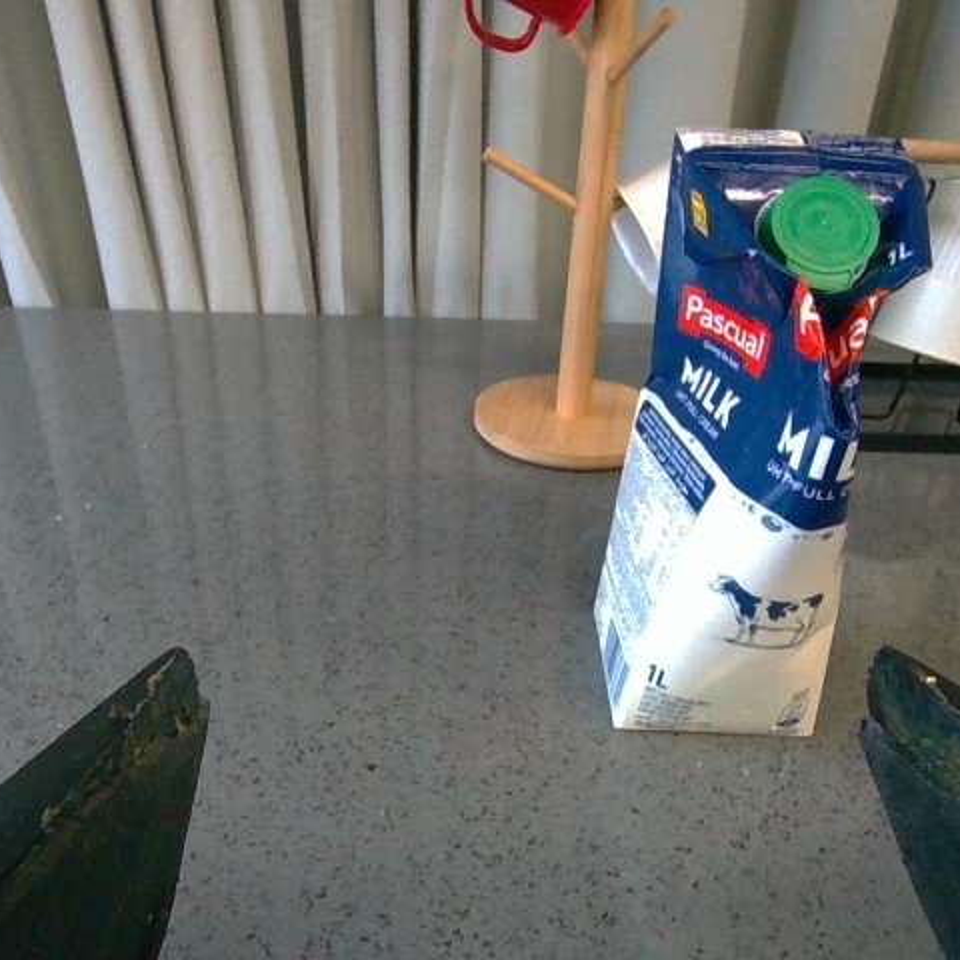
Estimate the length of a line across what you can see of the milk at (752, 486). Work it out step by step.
Physical size: about 19.9 cm
Edges: (710, 730), (813, 137)
Size in the image = sqrt((813 - 710)^2 + (730 - 137)^2) = 602 px
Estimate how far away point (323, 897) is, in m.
0.234
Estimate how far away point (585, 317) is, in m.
0.482
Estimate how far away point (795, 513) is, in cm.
21.9
